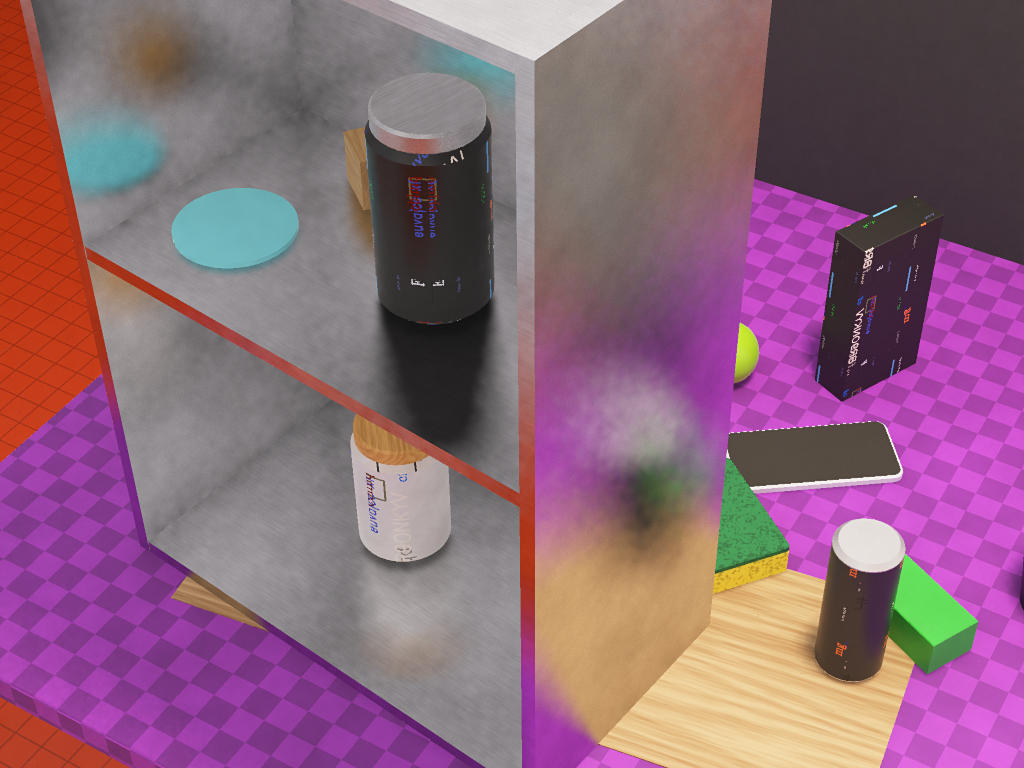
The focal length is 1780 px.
[request] The coaster located at <235, 228> is how far from the camera? Use a full sentence.
[reply] Seen from the camera, the coaster located at <235, 228> lies at a depth of 127 cm.
[request] Could you check if the jar located at <431, 197> is closer to the camera than 70 cm? Yes or no?
[reply] no
[request] How far apart, point to point, are the coaster located at <235, 228> and the can located at <858, 599>? Use a full sentence.
[reply] The 3D distance between the coaster located at <235, 228> and the can located at <858, 599> comes to 53 cm.
[request] Determine the distance from the point at <81, 324> to the jar located at <431, 197>. Use a full sentence.
[reply] The distance from the point at <81, 324> to the jar located at <431, 197> is 217 cm.
[request] Any idea how far the phone located at <815, 457> is from the point at <626, 722>? Use a full sentence.
[reply] The point at <626, 722> lies at a distance from the phone located at <815, 457> of about 33 cm.
[request] the depth at the can located at <858, 599>? Use a full sentence.
[reply] Relative to the camera, the can located at <858, 599> sits at a depth of 130 cm.
[request] From where the camera stands, is the point at <770, 560> or the point at <81, 324> closer? Use a full sentence.
[reply] Between the point at <81, 324> and the point at <770, 560>, the nearer to the camera turns out to be the point at <770, 560>.
[request] What depth does the camera see the point at <485, 519> at? Use a full sentence.
[reply] The distance from the camera to the point at <485, 519> is 148 cm.
